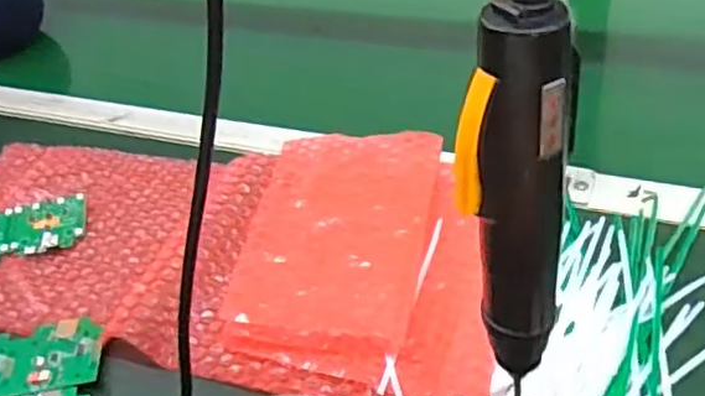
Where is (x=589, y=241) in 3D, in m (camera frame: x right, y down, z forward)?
(0.165, 0.029, 0.517)

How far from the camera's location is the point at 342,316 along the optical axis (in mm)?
470

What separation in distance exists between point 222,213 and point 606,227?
0.281m

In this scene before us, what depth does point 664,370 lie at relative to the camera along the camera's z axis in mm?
443

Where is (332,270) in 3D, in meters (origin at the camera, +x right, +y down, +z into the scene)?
(-0.014, 0.048, 0.498)

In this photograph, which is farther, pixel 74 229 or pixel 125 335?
pixel 74 229

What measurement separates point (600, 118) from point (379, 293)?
582 millimetres

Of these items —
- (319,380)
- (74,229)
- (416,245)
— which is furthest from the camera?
(74,229)

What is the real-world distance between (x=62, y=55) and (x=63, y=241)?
0.389 m

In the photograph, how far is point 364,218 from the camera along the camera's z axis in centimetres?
52.6

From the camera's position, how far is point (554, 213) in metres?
0.295

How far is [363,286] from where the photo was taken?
0.484 metres

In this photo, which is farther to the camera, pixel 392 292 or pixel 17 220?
pixel 17 220

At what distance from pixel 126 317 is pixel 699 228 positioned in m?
0.402

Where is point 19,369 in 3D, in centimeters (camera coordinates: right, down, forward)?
(-22.1, 11.2, 49.3)

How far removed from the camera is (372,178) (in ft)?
1.824

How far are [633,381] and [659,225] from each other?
0.139m

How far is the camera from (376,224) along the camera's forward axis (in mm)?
520

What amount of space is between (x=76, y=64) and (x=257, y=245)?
0.510 metres

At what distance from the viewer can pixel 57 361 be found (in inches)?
19.33

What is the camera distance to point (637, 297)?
476 millimetres

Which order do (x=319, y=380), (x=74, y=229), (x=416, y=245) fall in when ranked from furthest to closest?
1. (x=74, y=229)
2. (x=416, y=245)
3. (x=319, y=380)
